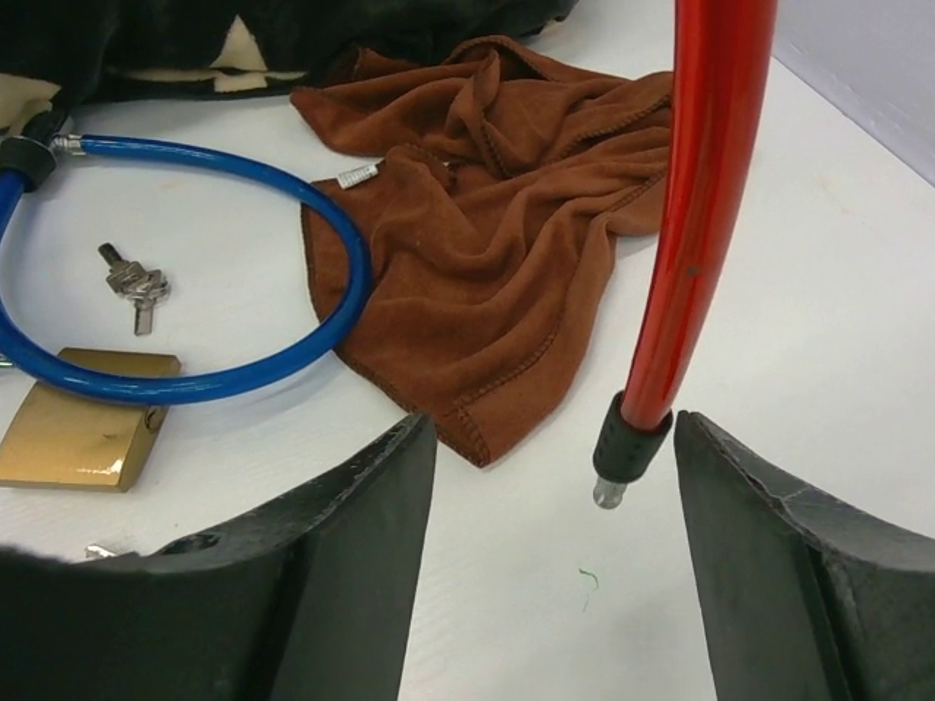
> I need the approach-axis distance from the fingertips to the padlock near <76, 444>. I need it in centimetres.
About 5.4 cm along the axis.
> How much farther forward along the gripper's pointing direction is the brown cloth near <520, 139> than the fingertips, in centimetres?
28.6 cm from the fingertips.
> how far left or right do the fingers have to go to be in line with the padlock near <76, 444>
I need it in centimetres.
My estimate is 20.2 cm to the left.
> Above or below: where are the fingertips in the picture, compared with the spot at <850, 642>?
The fingertips appear above the spot at <850, 642> in the picture.
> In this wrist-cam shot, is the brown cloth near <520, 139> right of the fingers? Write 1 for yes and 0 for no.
0
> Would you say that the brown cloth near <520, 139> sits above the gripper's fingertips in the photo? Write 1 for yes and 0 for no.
1.
